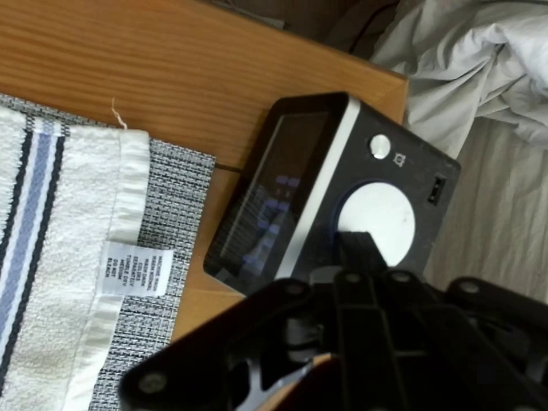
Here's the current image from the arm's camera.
<question>I want to know how far the spot at pixel [412, 279] is from the camera.</question>
<answer>~127 mm</answer>
<question>I want to know how far the spot at pixel [289, 260] is from the camera.</question>
<answer>~166 mm</answer>
<question>I want to know how far the large round white button at [385, 216] is from the camera.</question>
<answer>~174 mm</answer>
<question>I want to know how far the small silver button at [380, 146] is from the camera.</question>
<answer>~174 mm</answer>
<question>I want to know how far the black gadget at [330, 188] is from the camera.</question>
<answer>~167 mm</answer>
<question>I want to know how far the spot at pixel [129, 107] is from the camera.</question>
<answer>~202 mm</answer>
<question>How far is the spot at pixel [118, 190] from me, looking through this camera?</question>
<answer>~198 mm</answer>
